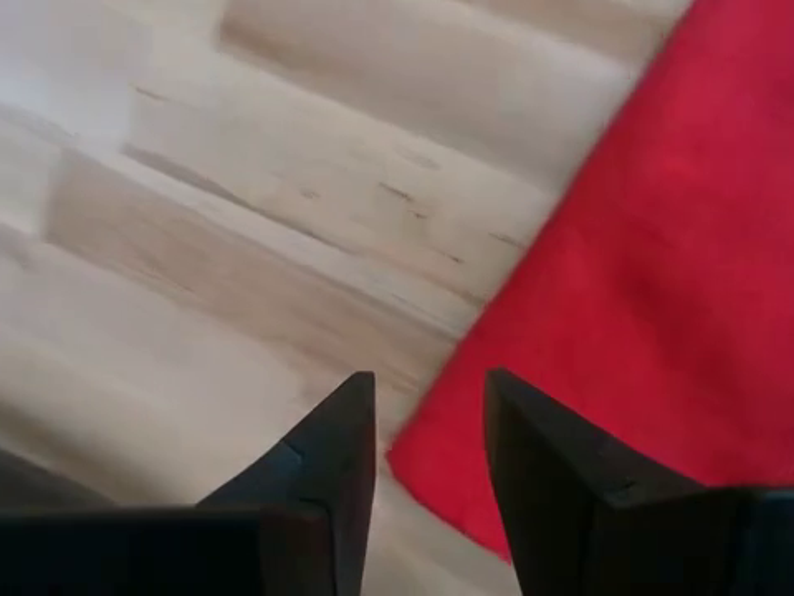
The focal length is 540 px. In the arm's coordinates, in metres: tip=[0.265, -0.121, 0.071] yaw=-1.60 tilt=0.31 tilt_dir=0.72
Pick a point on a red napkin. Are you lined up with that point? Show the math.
Red napkin: pixel (690, 312)
Where the gripper would land: (454, 319)
Offset right in the picture ≈ 0.074 m
Offset up in the picture ≈ 0.006 m
Picture right, in the arm's axes = (cos(yaw), sin(yaw)) = (cos(-1.60), sin(-1.60)) = (-0.029, -1.000)
Picture up, in the arm's axes = (-sin(yaw), cos(yaw)) = (1.000, -0.029)
Move = offset right · picture right + offset up · picture up = 0.074 · (-0.029, -1.000) + 0.006 · (1.000, -0.029) = (0.004, -0.074) m
Target = tip + move = (0.265, -0.121) + (0.004, -0.074) = (0.269, -0.195) m
Distance to move = √(0.004² + (-0.074)²) = 0.074 m
Lined up (within 0.02 m)? 0.074 ≥ 0.02, so no
